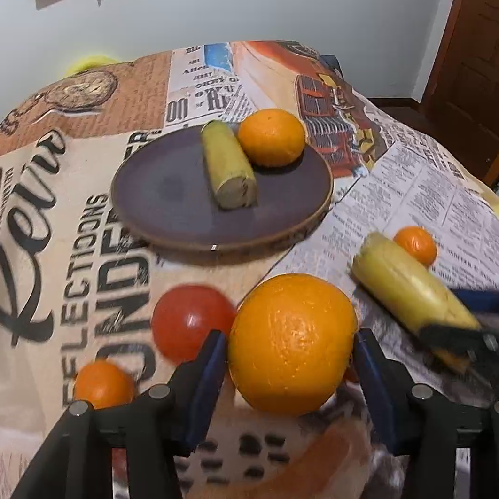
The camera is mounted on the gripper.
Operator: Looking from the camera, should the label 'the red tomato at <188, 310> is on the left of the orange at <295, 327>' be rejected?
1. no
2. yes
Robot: 1.
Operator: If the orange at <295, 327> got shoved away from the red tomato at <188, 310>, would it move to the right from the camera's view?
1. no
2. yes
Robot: 2.
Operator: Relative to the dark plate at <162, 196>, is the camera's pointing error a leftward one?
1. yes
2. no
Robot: 2.
